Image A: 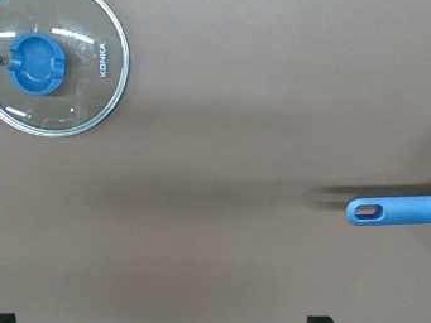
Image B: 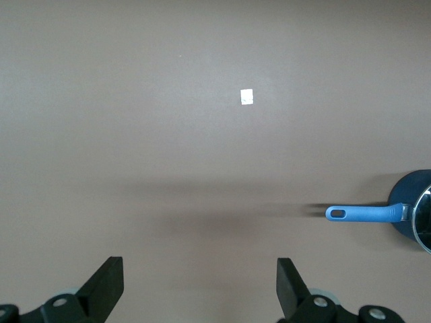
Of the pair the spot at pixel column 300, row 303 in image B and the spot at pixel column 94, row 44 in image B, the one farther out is the spot at pixel column 94, row 44 in image B.
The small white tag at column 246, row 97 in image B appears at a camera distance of 54.1 centimetres.
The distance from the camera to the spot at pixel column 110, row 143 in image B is 55.2 centimetres.
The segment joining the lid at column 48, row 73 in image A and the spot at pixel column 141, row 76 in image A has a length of 9.9 centimetres.
